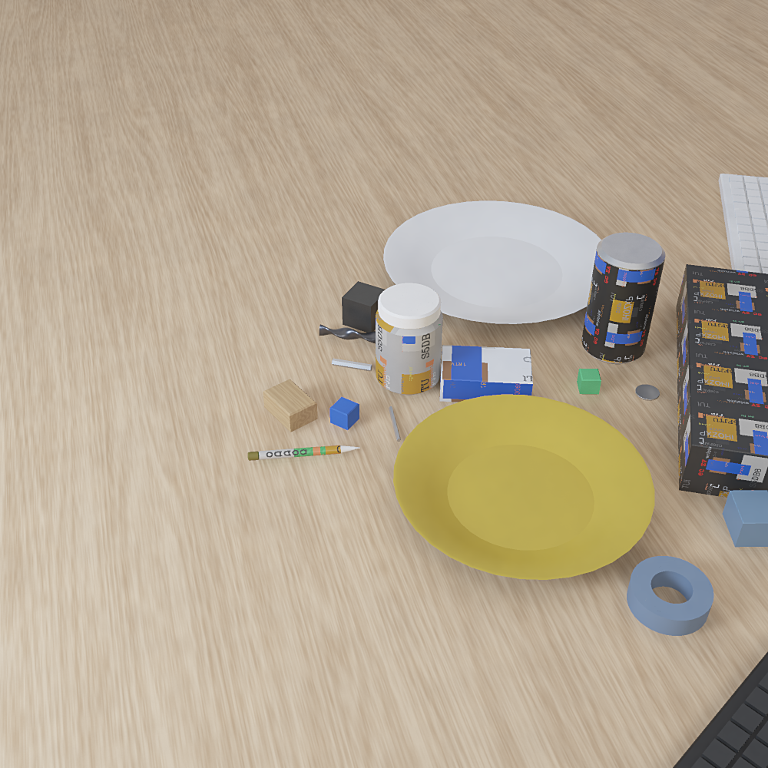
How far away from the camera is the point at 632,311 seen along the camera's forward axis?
95.8cm

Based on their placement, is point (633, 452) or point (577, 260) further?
point (577, 260)

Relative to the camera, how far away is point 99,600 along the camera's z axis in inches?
30.33

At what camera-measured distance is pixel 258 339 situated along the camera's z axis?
3.398 feet

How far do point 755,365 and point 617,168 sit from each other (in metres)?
0.511

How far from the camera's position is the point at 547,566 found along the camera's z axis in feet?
2.553

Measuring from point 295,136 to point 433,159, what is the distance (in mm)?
211

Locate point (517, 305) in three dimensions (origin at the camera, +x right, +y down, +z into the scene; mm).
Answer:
(148, -87, 1080)

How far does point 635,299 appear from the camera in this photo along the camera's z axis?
0.949 metres

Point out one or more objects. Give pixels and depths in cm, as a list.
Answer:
- coin [647,392]: 96.7 cm

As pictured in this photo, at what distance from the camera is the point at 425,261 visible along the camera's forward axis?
3.756 feet

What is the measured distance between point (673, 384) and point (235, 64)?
3.263 feet

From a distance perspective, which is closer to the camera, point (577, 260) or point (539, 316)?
point (539, 316)

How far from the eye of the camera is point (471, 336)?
1041 millimetres

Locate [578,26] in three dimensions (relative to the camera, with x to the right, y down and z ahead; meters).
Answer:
(0.354, -0.650, 1.772)

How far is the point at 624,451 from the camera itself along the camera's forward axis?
2.867 feet

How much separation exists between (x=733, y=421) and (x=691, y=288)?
20.9 centimetres

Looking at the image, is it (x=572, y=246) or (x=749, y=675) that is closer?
(x=749, y=675)
